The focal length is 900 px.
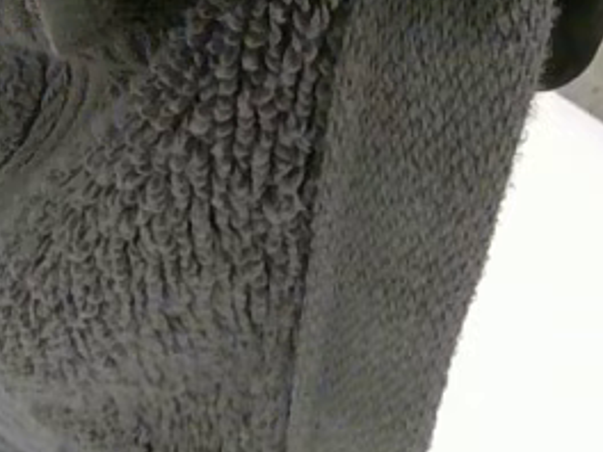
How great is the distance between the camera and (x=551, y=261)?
1.987ft

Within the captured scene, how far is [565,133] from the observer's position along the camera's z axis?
0.690 meters

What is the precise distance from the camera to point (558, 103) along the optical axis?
70.9 centimetres

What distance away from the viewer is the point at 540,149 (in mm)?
665

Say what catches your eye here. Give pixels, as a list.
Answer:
- towel (172, 240)

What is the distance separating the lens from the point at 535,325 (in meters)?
0.567

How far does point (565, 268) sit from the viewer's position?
607 mm
